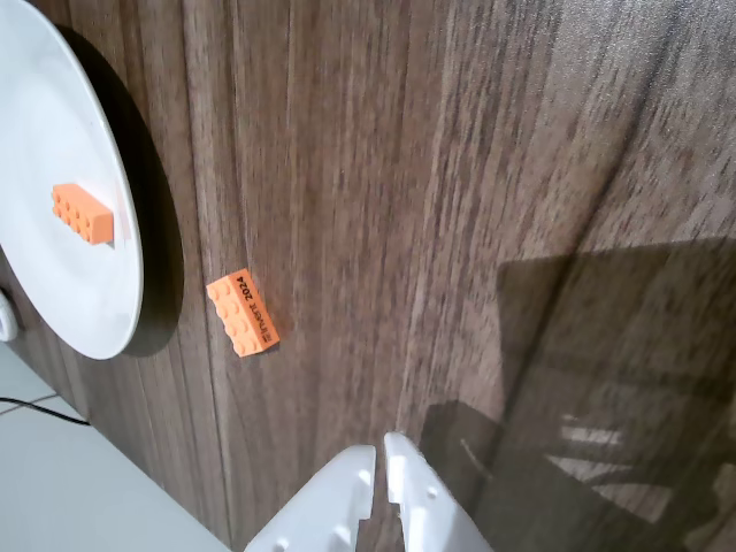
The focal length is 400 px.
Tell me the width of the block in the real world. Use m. Around 0.020 m.
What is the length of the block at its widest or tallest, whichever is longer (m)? Around 0.035 m.
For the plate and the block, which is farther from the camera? The plate.
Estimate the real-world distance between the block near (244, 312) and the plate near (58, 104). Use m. Around 0.156 m.
